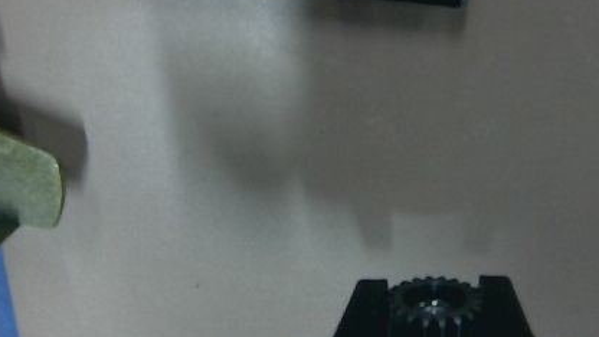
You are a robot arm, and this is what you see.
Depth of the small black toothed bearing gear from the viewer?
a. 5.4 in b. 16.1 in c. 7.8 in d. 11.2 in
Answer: a. 5.4 in
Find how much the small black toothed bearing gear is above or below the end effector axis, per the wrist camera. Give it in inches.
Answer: 0.5 in up
